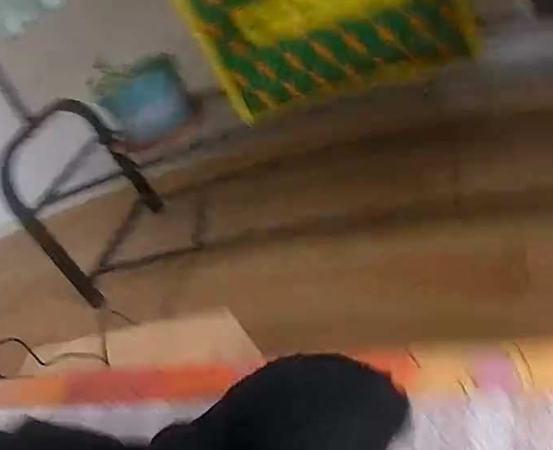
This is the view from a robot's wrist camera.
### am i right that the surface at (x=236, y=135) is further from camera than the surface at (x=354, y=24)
yes

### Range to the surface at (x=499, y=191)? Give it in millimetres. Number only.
730

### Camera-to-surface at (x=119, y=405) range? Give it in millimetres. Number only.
222

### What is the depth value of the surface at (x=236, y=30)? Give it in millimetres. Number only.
608

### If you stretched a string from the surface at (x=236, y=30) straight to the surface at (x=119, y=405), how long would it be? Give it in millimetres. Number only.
514

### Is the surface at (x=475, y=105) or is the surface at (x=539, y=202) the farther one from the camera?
surface at (x=475, y=105)

